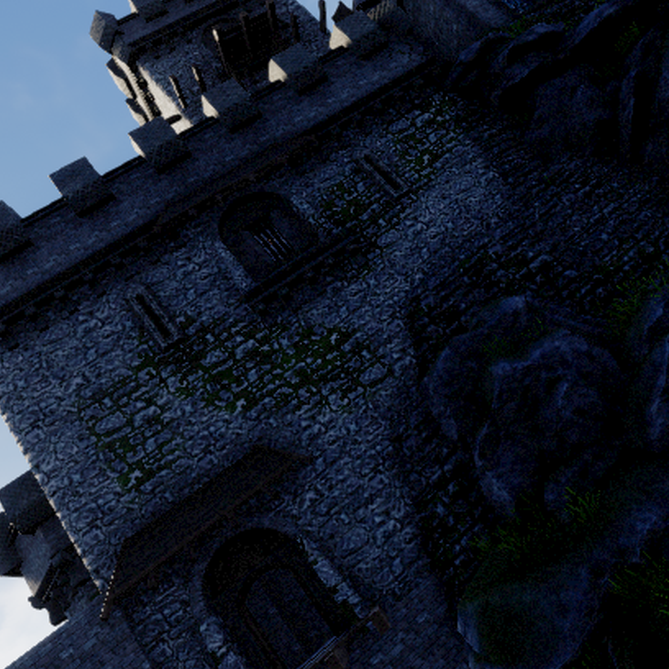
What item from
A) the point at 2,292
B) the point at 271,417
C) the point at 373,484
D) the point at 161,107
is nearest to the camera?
the point at 373,484

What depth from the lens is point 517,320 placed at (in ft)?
44.5

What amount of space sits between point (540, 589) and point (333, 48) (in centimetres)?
2161

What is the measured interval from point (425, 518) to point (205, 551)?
6.01 m

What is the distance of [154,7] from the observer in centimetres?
3157

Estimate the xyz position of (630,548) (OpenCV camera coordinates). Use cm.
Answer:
(513, 370, 838)

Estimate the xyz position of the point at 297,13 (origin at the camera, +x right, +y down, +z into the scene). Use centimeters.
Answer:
(-191, -1832, 3198)

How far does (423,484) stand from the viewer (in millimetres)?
14203

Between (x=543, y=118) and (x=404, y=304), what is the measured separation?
8.97 m

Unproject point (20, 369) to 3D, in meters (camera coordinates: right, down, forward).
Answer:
(-9.53, 1.15, 17.11)

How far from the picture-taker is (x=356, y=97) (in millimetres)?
20530

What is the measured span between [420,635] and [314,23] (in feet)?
104

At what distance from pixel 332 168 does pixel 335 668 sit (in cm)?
1589

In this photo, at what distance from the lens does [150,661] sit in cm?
1323

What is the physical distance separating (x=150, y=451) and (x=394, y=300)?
28.6ft

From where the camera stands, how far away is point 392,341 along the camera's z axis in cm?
1650

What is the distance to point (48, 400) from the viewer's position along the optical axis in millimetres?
16596

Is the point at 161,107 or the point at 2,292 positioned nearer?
the point at 2,292

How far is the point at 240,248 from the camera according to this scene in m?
18.9

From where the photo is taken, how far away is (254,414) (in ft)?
52.0

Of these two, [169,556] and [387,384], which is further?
[387,384]

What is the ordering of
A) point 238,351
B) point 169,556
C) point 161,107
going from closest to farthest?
point 169,556
point 238,351
point 161,107

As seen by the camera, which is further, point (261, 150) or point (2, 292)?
point (261, 150)
